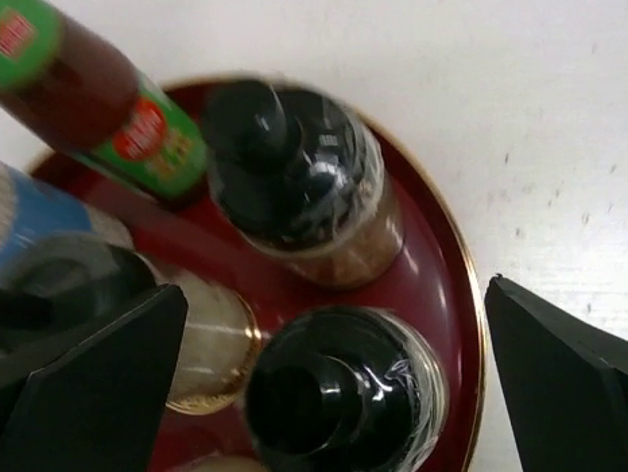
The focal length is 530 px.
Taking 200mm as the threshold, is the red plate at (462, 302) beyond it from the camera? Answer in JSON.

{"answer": true}

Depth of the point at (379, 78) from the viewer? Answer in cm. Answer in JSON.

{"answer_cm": 30.6}

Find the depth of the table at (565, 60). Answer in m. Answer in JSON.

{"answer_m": 0.278}

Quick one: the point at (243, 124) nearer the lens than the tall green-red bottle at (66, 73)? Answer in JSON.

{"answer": true}

